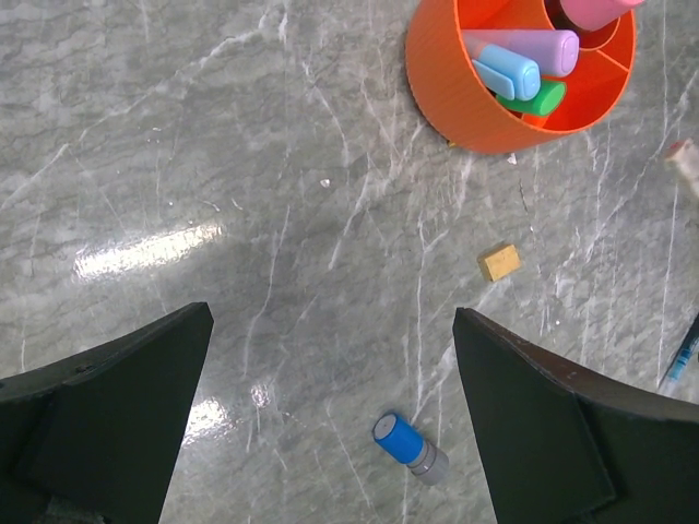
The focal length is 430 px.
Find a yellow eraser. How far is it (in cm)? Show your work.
Location: (498, 262)
Opposite edges: (481, 271), (516, 253)
Size in pixels = sqrt((516 - 481)**2 + (271 - 253)**2) = 39 px
Actual size ~ 3.5 cm
Depth = focal length * actual size / size in pixels = 430 * 3.5 / 39 = 38.6 cm
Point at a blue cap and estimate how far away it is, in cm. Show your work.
Location: (394, 433)
Opposite edges: (378, 420), (418, 456)
Size in pixels = sqrt((418 - 378)**2 + (456 - 420)**2) = 54 px
Actual size ~ 4.0 cm
Depth = focal length * actual size / size in pixels = 430 * 4.0 / 54 = 31.9 cm
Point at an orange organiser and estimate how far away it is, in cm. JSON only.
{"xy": [452, 98], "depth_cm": 29.3}
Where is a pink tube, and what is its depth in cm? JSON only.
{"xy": [591, 15], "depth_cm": 24.1}
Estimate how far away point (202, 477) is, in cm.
30.7
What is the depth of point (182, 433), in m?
0.13
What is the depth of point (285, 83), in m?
0.32
